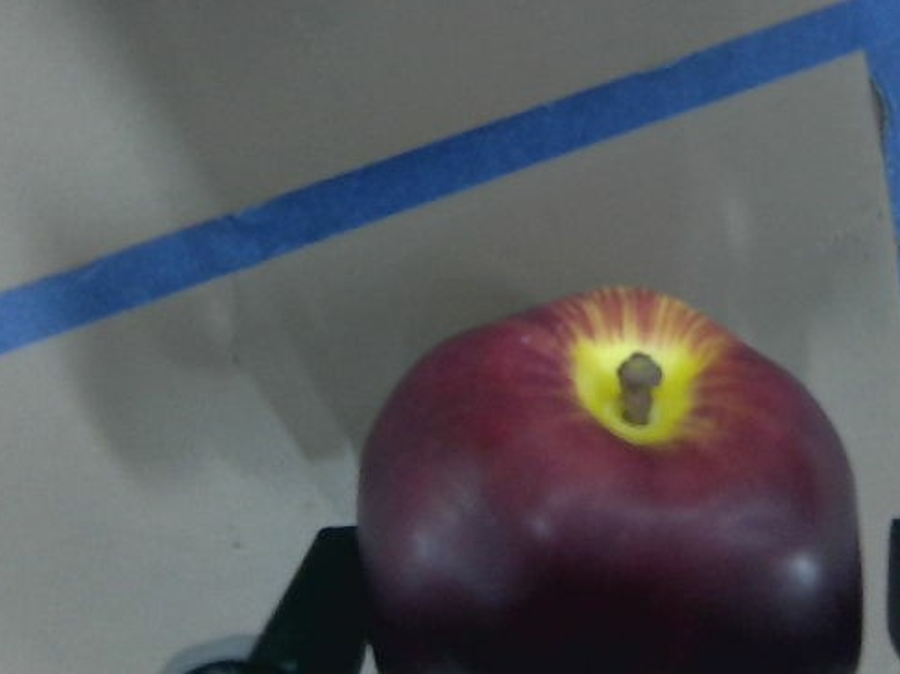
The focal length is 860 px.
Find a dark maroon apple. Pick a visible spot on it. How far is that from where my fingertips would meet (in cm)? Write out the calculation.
Where the fingertips would meet: at (622, 541), depth ≈ 16.0 cm
Dark maroon apple: at (610, 497), depth ≈ 12.0 cm
Ahead = object depth - fingertip depth = 12.0 - 16.0 = -4.0 cm
Right of the fingertips ≈ -0.5 cm
Down from the fingertips ≈ -2.1 cm
Straight-line distance = sqrt(ahead^2 + right^2 + down^2) = sqrt((-4.0)^2 + (-0.5)^2 + (-2.1)^2) = 4.5 cm
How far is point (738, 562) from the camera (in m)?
0.120
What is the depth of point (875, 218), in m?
0.173
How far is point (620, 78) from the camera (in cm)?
15.2
